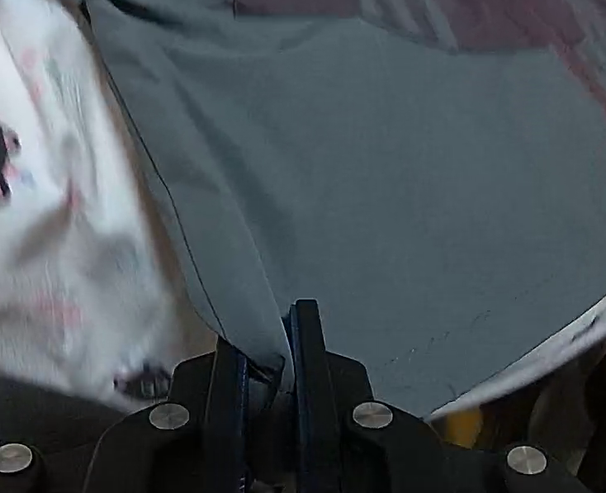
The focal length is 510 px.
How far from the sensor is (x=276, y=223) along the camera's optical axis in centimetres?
13.3

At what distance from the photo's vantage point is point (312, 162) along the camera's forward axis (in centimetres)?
14.1

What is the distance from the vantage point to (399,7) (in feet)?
0.561

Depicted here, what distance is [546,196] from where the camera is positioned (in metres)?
0.164

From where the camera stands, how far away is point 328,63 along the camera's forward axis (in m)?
0.150

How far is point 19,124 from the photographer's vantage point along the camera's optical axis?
0.118 metres

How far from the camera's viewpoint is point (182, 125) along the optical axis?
125 millimetres

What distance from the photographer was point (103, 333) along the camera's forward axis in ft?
0.404

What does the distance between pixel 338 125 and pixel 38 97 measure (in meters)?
0.088

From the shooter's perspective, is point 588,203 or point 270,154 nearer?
point 270,154

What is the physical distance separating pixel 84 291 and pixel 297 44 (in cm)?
9.7

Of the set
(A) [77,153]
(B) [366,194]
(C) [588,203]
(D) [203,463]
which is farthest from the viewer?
(C) [588,203]

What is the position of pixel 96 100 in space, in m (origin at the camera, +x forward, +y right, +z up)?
(0.127, -0.057, 0.040)

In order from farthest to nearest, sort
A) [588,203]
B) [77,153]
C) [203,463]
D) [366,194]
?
[588,203] > [366,194] > [77,153] > [203,463]

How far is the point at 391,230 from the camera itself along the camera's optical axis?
14.6 cm

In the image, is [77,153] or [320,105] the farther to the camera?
[320,105]

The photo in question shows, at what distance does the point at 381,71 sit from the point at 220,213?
77mm

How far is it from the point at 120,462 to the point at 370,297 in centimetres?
9.3

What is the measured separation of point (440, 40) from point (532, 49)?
52 millimetres

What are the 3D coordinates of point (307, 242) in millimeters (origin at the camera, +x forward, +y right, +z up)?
(136, 1, 1)

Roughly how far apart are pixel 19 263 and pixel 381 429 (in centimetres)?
9.8

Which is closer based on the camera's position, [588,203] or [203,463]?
[203,463]

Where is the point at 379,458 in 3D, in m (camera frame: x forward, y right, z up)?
(0.066, 0.011, -0.030)
